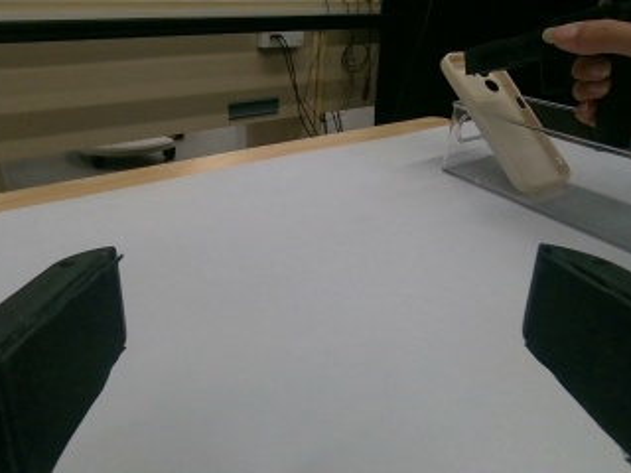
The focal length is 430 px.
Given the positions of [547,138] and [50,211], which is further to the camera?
[547,138]

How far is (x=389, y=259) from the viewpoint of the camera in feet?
1.060

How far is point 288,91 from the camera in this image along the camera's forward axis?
1.643 metres

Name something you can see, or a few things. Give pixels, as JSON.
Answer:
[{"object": "clear stand", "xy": [570, 202]}]

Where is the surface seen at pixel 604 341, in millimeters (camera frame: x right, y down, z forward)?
(52, 19, 81)

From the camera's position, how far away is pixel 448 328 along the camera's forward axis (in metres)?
0.260

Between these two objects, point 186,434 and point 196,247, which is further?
point 196,247

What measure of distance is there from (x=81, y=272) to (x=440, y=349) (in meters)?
0.211

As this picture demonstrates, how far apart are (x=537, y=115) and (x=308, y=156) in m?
0.247

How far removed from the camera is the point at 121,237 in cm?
32.5

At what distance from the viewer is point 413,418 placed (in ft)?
0.672

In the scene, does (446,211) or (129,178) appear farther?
(129,178)

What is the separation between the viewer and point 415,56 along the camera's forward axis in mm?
1411

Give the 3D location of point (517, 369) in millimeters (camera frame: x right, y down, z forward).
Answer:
(106, 71, 236)

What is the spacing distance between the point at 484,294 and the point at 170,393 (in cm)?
20.5

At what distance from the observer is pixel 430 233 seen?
36.0 centimetres

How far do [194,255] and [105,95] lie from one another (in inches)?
47.51

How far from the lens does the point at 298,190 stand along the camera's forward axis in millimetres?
421
